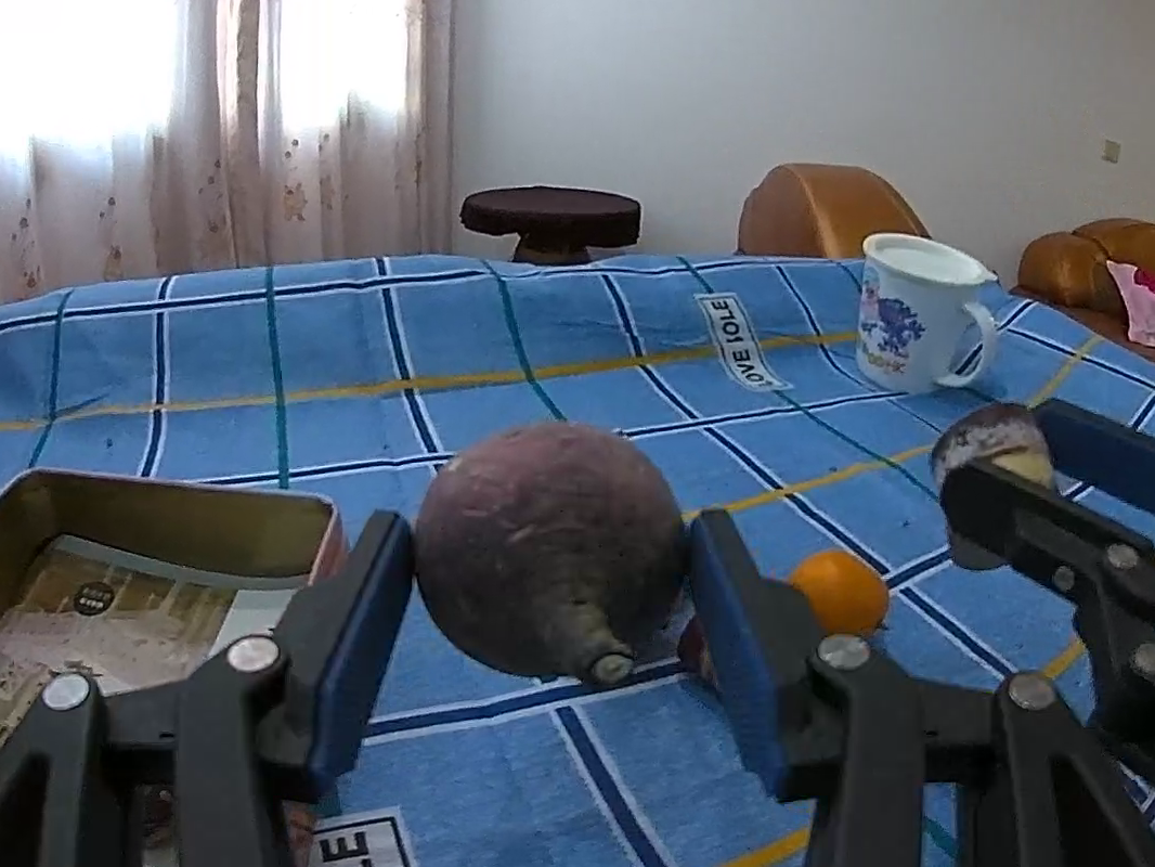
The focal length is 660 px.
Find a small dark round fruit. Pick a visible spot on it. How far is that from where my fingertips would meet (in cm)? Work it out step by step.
Where the fingertips would meet: pixel (547, 530), depth ≈ 13.1 cm
Small dark round fruit: pixel (553, 547), depth ≈ 10.0 cm
Forward = object depth - fingertip depth = 10.0 - 13.1 = -3.1 cm
Right of the fingertips ≈ 0.1 cm
Down from the fingertips ≈ -0.5 cm
Distance = √(forward² + right² + down²) = √((-3.1)² + 0.1² + (-0.5)²) = 3.1 cm
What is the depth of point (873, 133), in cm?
224.9
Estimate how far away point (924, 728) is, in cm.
6.3
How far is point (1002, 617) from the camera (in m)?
0.21
